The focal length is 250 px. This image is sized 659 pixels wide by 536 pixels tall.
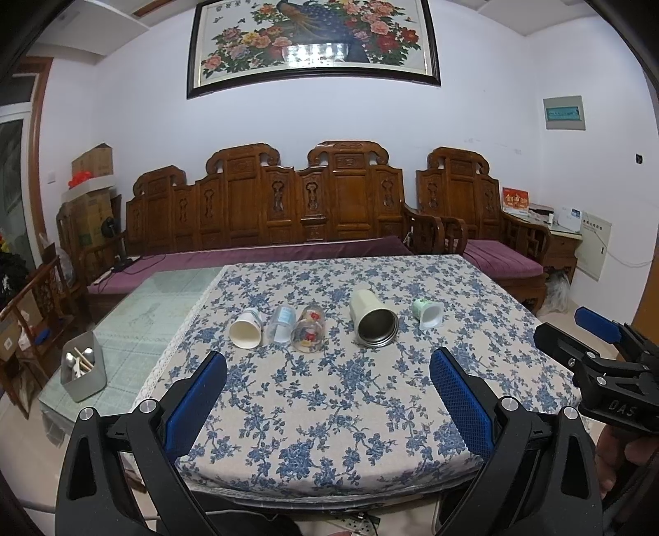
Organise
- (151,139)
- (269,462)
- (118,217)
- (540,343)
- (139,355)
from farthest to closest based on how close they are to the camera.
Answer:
(118,217) > (151,139) > (139,355) > (269,462) > (540,343)

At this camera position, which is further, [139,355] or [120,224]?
[120,224]

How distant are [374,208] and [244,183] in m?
0.868

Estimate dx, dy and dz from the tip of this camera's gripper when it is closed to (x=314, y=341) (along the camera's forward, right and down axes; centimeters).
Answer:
(37.1, -3.0, 8.9)

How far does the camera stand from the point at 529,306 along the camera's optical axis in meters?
1.197

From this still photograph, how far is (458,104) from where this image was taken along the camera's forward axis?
1.346m

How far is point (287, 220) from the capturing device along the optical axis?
1575 mm

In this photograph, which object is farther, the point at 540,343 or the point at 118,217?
the point at 118,217

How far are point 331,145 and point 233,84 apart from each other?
0.847m

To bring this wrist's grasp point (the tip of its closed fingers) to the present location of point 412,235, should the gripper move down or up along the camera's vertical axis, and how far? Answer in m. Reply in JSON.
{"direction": "up", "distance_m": 0.293}

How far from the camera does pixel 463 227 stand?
1.039 meters

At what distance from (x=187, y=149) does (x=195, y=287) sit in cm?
127.4

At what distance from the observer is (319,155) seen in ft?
4.884

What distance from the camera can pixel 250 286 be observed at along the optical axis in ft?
2.618

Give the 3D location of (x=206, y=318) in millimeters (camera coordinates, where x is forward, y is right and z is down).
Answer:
(622, -330, 104)

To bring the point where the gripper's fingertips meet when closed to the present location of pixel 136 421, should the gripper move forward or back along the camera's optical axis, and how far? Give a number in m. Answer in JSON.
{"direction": "back", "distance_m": 0.075}

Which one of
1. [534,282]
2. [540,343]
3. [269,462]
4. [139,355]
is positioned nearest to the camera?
[540,343]

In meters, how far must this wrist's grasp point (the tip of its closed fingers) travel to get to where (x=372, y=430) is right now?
0.289

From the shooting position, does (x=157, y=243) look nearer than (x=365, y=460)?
No

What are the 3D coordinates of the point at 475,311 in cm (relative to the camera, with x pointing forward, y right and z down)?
(60.6, 39.9, 8.6)

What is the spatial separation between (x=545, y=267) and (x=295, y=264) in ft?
4.792

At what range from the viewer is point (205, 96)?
1286mm

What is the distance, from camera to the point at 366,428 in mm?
338

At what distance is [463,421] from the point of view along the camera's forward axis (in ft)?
0.255

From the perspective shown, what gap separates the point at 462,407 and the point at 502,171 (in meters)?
2.113

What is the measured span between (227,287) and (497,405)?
82.9cm

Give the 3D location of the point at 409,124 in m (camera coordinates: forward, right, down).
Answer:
(1.427, 0.547, -1.056)
